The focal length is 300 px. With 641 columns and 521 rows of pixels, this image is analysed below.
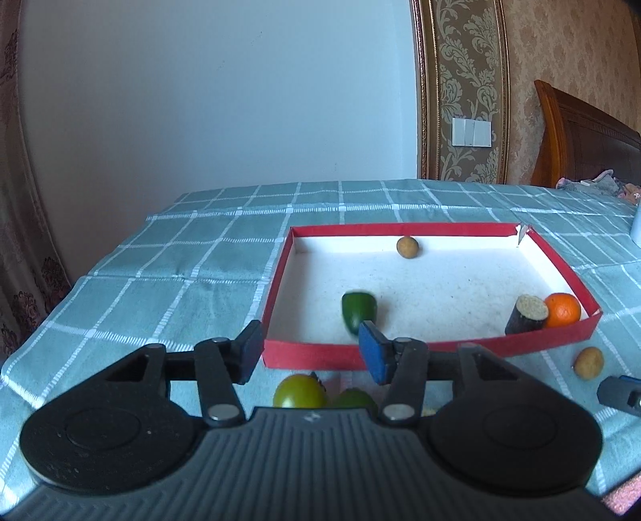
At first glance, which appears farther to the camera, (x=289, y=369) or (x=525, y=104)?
(x=525, y=104)

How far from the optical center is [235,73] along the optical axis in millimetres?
682

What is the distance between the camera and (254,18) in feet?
2.016

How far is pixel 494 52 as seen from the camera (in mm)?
683

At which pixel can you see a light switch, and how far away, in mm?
[472, 131], 794 mm

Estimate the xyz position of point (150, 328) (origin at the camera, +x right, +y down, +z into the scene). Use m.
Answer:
(-0.160, 0.074, 0.259)

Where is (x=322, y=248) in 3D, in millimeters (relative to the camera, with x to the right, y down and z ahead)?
(13, -7, 358)

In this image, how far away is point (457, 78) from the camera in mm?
712

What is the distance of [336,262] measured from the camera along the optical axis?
13.36 inches

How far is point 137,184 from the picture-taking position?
0.759 meters

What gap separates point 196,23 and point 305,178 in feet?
1.872

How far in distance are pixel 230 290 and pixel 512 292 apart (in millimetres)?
305

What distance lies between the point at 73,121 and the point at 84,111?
47mm

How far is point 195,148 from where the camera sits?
756mm

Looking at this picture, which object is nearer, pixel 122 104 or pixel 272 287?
pixel 272 287

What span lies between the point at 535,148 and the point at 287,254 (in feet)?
4.028

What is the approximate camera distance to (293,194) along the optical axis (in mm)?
589

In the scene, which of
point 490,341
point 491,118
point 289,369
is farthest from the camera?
point 491,118

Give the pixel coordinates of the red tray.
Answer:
(453,349)
